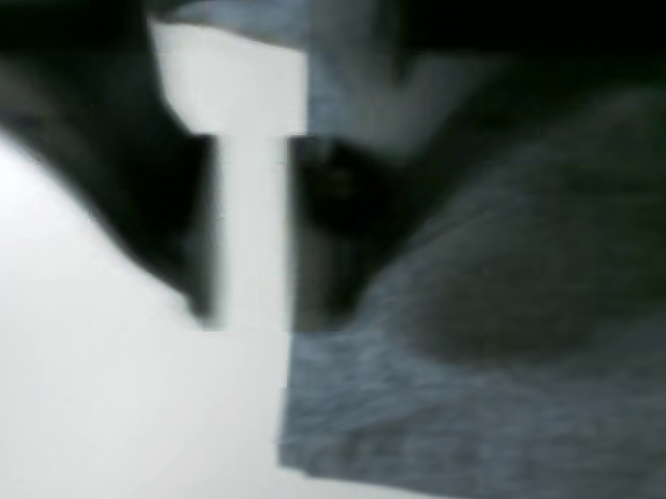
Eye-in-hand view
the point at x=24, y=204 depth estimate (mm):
188
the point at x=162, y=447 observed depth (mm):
189
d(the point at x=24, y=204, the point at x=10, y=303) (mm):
44
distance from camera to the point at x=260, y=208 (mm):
193
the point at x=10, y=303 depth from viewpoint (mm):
187
